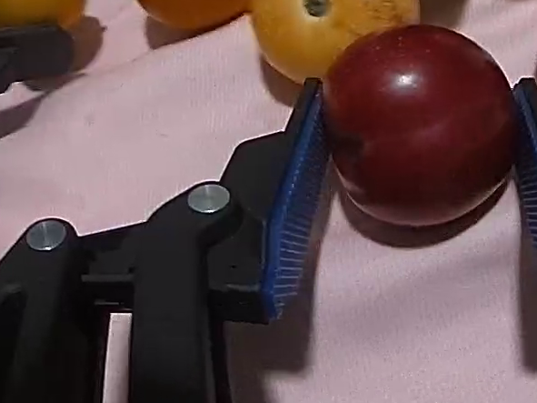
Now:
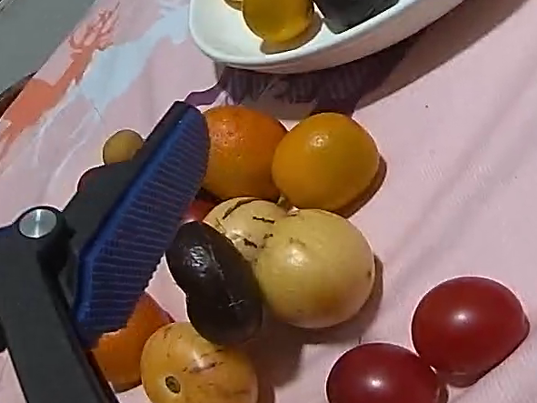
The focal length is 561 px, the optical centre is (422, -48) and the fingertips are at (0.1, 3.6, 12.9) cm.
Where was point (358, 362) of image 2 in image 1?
out of view
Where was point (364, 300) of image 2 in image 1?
out of view
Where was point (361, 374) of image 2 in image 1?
out of view
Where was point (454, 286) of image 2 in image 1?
out of view
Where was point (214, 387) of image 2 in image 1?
[389, 6]
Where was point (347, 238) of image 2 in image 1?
out of view
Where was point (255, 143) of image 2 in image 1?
out of view
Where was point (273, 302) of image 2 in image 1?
out of view
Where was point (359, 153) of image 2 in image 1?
out of view
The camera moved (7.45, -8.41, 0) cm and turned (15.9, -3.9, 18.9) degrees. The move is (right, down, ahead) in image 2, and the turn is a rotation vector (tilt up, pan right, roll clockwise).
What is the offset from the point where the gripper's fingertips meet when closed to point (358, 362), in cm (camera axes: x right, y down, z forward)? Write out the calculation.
Match in image 1: out of view, so can't triangulate
Estimated depth ≈ 12.1 cm
Right of the camera ≈ -1.7 cm
Down from the camera ≈ 11.1 cm
From the fingertips = (right, down, depth) - fingertips = (-1.7, 11.1, 12.1) - (0.1, 3.6, 12.9) = (-1.8, 7.5, -0.8) cm
Is that point where the fingertips would close? no
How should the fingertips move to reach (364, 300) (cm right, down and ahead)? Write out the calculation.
Match in image 1: out of view, so can't triangulate
Estimated depth ≈ 15.2 cm
Right of the camera ≈ -1.8 cm
Down from the camera ≈ 11.0 cm
From the fingertips = (right, down, depth) - fingertips = (-1.8, 11.0, 15.2) - (0.1, 3.6, 12.9) = (-1.9, 7.4, 2.3) cm
Is that point where the fingertips would close? no
